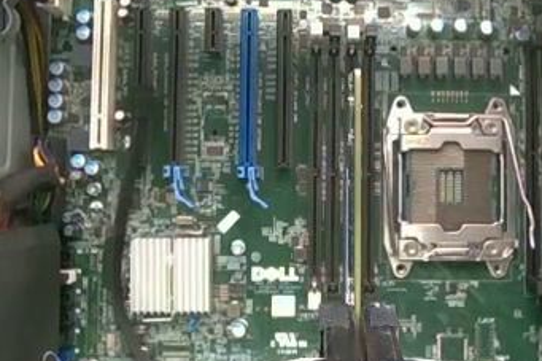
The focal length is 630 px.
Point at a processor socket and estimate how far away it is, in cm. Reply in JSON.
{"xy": [447, 201], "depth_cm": 35.7}
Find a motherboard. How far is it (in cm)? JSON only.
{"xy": [377, 108], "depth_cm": 36.2}
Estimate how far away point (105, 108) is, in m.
0.344
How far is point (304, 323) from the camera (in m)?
0.355
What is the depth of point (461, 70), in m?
0.360
